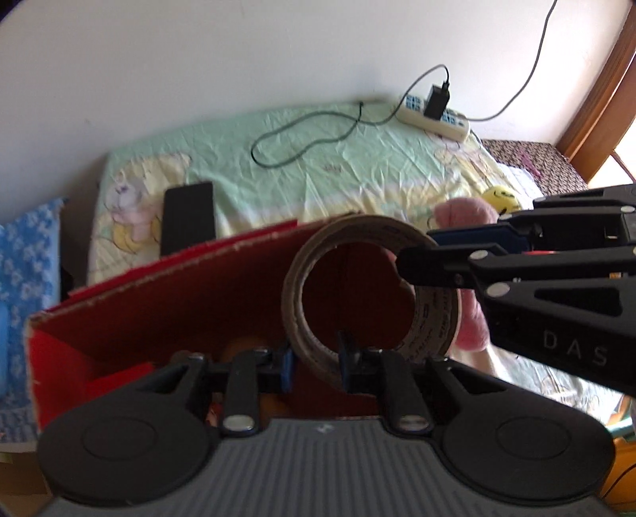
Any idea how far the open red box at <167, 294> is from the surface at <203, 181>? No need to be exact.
~9 inches
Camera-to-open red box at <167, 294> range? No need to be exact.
~7 inches
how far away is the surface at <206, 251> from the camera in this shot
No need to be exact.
~7 inches
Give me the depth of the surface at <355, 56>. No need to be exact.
~18 inches
